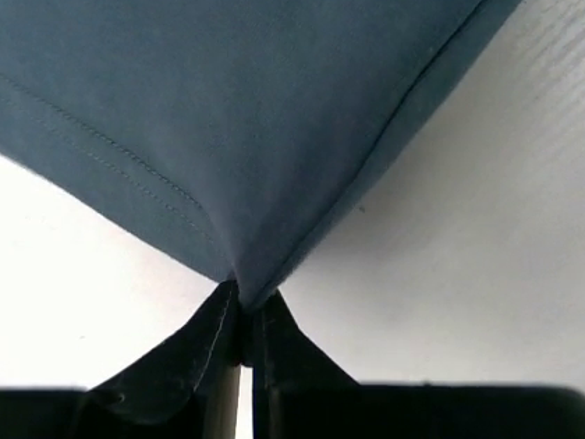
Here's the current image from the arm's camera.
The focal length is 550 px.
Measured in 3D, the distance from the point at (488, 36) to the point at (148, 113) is 0.09 meters.
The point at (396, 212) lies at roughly 0.14 meters from the camera.
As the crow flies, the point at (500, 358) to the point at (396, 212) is 0.06 meters.
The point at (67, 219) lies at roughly 0.18 meters from the camera.
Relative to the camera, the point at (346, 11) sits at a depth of 0.12 meters.
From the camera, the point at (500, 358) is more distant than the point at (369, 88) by 0.04 meters.
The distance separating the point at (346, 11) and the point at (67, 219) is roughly 0.12 meters.
